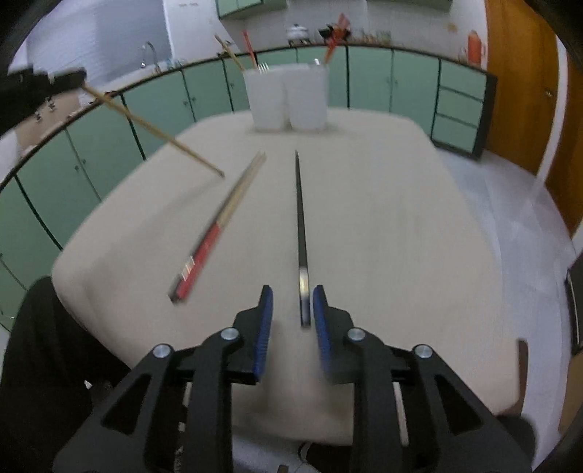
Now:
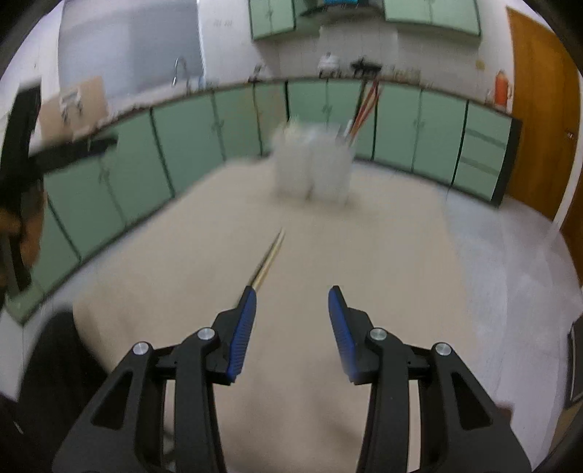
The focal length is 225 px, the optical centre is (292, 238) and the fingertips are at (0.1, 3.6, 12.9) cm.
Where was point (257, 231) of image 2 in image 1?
[234, 157]
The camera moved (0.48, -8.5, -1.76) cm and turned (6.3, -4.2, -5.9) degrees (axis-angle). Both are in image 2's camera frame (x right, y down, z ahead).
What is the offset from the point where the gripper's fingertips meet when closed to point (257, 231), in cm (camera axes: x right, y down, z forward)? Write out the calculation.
In image 1: (234, 157)
Lens distortion: too large to triangulate
Depth ≈ 36.0 cm
Right of the camera = (x − centre x) × depth ÷ focal length = (257 − 292) × 36.0 ÷ 225 = -5.6 cm
Down from the camera = (y − centre y) × depth ÷ focal length = (231 − 238) × 36.0 ÷ 225 = -1.1 cm
Offset = (right, down, depth) − fingertips = (-5.6, -1.1, 36.0) − (0.1, 3.6, 12.9) = (-5.7, -4.7, 23.1) cm
Is that point where the fingertips would close? no
